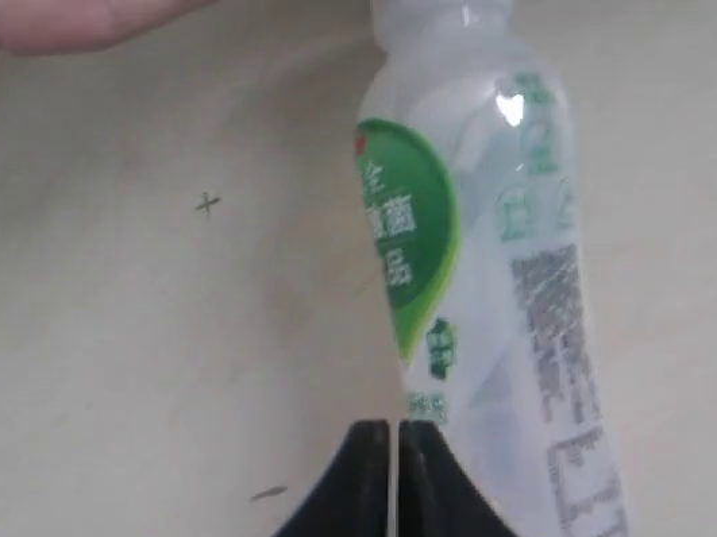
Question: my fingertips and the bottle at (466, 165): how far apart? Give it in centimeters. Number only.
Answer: 8.1

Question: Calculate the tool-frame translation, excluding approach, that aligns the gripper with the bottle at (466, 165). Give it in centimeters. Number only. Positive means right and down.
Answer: [1.7, -4.4]

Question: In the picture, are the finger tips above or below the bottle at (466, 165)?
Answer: below

